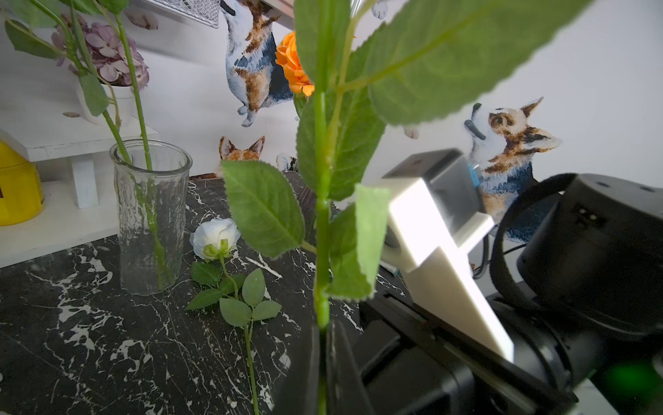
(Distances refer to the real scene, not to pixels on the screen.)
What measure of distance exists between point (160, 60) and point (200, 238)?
0.324 meters

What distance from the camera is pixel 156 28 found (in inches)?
15.98

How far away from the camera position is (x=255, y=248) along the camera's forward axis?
0.310ft

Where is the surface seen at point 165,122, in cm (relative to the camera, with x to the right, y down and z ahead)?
(-33.9, -16.0, 49.5)

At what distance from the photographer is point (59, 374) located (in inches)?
9.58

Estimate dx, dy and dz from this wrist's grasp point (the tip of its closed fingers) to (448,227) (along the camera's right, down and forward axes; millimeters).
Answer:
(60, -39, 17)

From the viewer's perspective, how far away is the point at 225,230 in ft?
1.336

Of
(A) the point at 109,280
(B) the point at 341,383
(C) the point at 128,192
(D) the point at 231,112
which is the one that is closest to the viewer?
(B) the point at 341,383

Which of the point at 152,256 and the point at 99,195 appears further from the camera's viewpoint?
the point at 99,195

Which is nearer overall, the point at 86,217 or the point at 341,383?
the point at 341,383

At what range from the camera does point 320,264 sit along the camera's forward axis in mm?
94

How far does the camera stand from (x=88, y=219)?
37.6cm

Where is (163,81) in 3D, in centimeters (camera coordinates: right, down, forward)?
(-31.5, -22.1, 45.4)

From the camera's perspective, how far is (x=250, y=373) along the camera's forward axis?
0.302 m

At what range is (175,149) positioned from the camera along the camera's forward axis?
0.305m

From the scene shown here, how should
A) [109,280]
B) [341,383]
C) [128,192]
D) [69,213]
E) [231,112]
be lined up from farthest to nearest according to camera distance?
[231,112]
[69,213]
[109,280]
[128,192]
[341,383]

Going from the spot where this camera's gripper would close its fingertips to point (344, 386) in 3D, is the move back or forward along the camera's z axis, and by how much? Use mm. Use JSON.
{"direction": "back", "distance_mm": 32}

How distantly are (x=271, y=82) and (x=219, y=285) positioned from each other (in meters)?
0.497

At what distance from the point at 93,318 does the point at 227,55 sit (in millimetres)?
498

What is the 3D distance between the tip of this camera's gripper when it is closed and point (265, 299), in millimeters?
338

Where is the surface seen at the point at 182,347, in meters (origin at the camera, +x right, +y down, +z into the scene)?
(-0.185, 0.176, 0.302)

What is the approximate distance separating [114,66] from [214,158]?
1.105ft

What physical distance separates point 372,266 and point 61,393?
1.193 feet

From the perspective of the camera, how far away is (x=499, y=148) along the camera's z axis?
561 millimetres

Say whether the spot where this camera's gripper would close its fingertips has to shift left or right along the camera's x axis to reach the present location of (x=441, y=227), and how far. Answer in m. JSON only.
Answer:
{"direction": "right", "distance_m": 0.053}

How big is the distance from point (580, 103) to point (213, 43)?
2.503 ft

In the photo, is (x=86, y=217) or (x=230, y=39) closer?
(x=86, y=217)
